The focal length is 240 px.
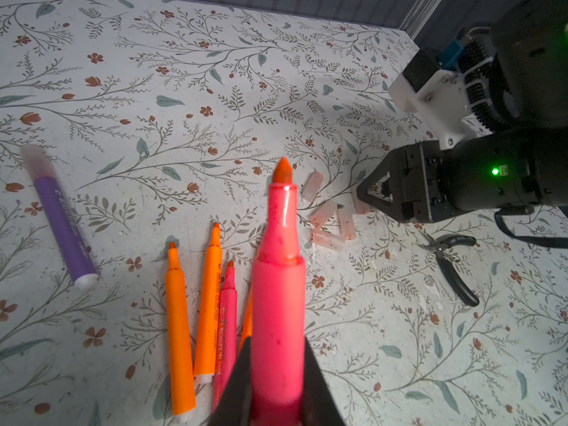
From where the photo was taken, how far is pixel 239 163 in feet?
0.911

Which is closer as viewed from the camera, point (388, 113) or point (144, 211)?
point (144, 211)

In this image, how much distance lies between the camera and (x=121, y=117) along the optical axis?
252 mm

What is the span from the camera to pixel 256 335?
60 mm

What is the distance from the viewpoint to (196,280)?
8.10 inches

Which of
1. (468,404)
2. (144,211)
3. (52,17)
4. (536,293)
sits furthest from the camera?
(536,293)

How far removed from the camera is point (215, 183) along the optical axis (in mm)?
255

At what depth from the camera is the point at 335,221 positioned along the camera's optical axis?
0.286 meters

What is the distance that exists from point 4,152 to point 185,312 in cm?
20.9

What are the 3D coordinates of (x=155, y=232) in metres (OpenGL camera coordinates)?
(-0.117, -0.017, -0.212)

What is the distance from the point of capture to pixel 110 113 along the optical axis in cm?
24.9

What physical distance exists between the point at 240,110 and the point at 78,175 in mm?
192

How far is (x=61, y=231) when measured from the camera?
178 millimetres

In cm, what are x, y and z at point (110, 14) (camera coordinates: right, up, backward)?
(-23.7, 25.4, -31.5)

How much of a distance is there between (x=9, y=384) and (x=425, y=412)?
0.320 m

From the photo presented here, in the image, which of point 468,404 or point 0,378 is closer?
point 0,378

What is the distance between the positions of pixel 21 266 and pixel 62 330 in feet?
0.186

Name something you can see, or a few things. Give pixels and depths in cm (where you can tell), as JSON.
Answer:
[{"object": "pen caps", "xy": [323, 213], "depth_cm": 28.0}, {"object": "pink-red pen", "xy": [277, 295]}, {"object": "purple pen", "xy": [60, 220], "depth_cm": 18.0}]
